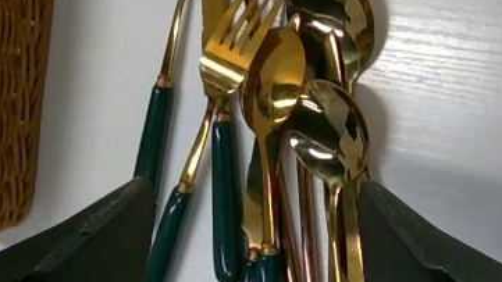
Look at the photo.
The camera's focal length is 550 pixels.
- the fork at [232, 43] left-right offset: left by 0.6 in
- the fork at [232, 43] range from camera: 9.8 in
